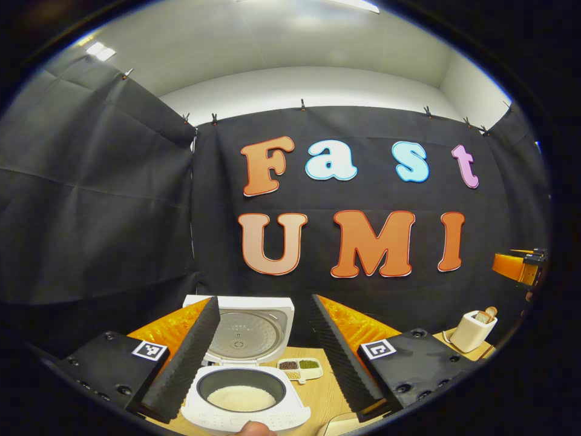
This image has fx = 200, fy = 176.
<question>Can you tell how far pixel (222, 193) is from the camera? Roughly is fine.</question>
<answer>39 in</answer>
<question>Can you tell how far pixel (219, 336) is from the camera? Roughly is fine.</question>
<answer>14 in</answer>
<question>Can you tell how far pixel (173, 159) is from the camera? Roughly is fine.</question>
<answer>34 in</answer>
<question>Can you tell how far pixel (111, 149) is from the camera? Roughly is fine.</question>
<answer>17 in</answer>
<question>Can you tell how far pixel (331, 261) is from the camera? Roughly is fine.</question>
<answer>32 in</answer>
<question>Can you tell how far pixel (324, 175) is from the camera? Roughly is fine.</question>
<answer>34 in</answer>
